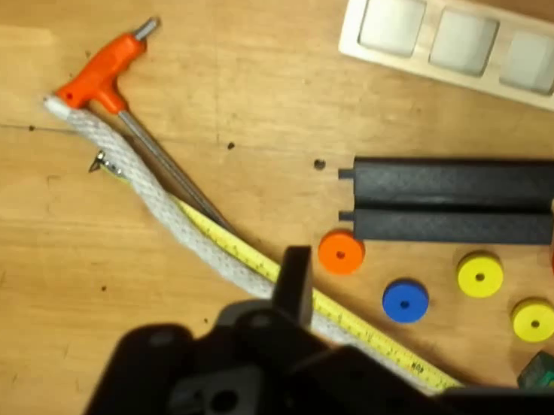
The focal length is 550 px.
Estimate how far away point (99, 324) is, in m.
0.510
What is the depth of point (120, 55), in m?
0.401
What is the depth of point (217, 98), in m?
0.422
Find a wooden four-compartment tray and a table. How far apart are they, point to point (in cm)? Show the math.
Wooden four-compartment tray: at (498, 47), depth ≈ 38.5 cm
Table: at (436, 346), depth ≈ 48.4 cm
Difference across the image ≈ 23.9 cm
Depth difference = 48.4 − 38.5 = 9.9 cm
Total distance = √(difference across the image² + depth difference²) = √(23.9² + 9.9²) = 25.9 cm
